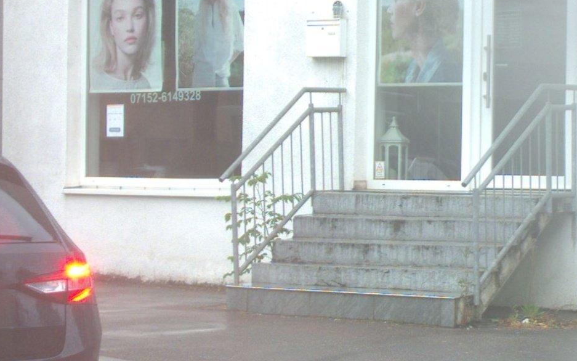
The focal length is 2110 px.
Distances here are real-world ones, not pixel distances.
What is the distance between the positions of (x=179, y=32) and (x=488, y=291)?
17.2 ft

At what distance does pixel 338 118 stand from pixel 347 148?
0.28m

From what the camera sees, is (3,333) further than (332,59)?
No

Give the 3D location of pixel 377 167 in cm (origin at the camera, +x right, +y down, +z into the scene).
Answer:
(77, -12, 1814)

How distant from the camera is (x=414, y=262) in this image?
16.4 m

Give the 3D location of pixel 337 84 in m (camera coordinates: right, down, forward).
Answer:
(0.43, -0.83, 18.27)

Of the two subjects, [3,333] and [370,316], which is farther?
[370,316]

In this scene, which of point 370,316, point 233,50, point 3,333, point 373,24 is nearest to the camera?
point 3,333

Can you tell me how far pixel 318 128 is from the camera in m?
18.3

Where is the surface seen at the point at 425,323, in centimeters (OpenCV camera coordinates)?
(102, 105, 1559)

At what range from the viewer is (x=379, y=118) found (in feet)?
59.4

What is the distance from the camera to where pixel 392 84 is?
18.2m

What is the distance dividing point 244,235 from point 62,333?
10.3 metres

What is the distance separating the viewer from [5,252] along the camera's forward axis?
8.60m

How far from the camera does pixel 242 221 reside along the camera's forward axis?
1893cm

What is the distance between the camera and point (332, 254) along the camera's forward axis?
1686 cm

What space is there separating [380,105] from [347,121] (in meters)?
0.34

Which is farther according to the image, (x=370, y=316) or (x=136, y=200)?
(x=136, y=200)

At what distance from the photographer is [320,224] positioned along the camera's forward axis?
17.3m

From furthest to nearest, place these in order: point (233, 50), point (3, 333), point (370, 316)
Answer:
point (233, 50), point (370, 316), point (3, 333)

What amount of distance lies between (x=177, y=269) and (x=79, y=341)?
10650 millimetres

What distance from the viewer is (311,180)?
60.4 feet

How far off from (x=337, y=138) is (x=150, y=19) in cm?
267
